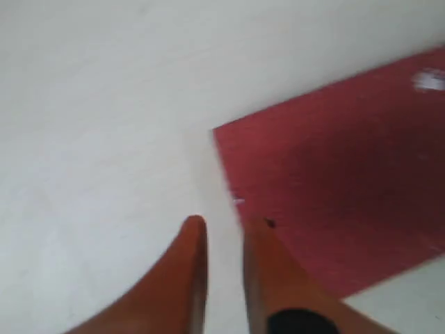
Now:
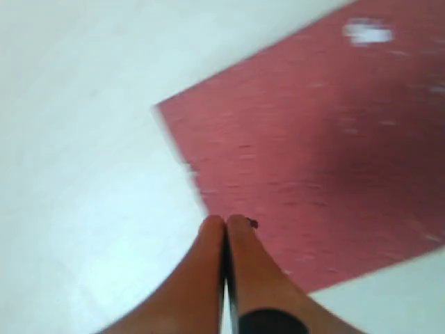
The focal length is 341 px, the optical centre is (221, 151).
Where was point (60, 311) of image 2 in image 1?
[51, 232]
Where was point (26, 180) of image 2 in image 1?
[41, 82]
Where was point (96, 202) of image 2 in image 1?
[122, 125]
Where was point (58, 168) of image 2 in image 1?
[84, 78]
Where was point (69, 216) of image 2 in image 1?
[86, 132]
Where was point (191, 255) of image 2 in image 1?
on the gripper
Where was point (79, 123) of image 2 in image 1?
[121, 37]
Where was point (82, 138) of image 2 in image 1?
[121, 54]
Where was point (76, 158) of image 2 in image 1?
[108, 73]
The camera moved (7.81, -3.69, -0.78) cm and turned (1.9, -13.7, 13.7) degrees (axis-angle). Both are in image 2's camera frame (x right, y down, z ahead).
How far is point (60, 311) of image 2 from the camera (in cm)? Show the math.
Match in image 1: (51, 232)
Lens distortion: small
Corrected for the turn = (51, 232) rotated by (-1.9, 13.7, -13.7) degrees = (165, 264)
Parallax in x = 165 - 60 = 105 px
Pixels from centre = 165 - 221 = -56 px
Depth = (focal length * move right - pixels from centre * move ahead) / parallax = (341 * 7.81 - (-56) * (-0.78)) / 105 = (2663.21 - 43.68) / 105 = 2619.53 / 105 = 24.9 cm
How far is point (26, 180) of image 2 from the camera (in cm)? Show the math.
Match in image 1: (41, 82)
Lens distortion: small
Corrected for the turn = (41, 82) rotated by (-1.9, 13.7, -13.7) degrees = (127, 131)
Parallax in x = 127 - 26 = 101 px
Pixels from centre = 127 - 221 = -94 px
Depth = (focal length * move right - pixels from centre * move ahead) / parallax = (341 * 7.81 - (-94) * (-0.78)) / 101 = (2663.21 - 73.32) / 101 = 2589.89 / 101 = 25.6 cm
